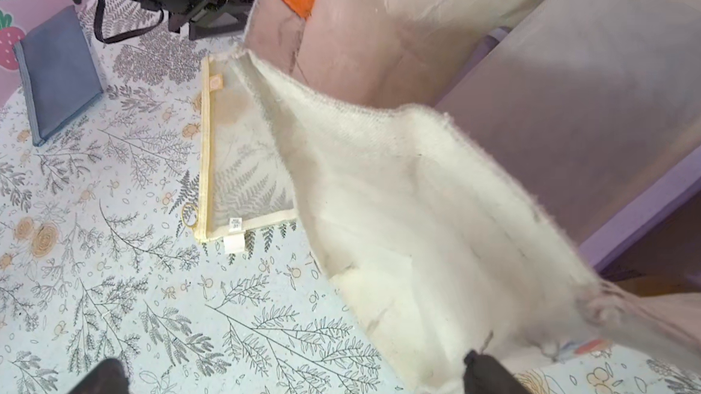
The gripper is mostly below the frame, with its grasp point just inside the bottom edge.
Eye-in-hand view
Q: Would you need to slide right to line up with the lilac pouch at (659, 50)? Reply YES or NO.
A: YES
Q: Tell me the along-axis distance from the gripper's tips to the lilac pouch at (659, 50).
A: 14.9 cm
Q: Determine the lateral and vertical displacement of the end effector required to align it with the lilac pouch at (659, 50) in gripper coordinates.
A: right: 18.9 cm / up: 3.9 cm
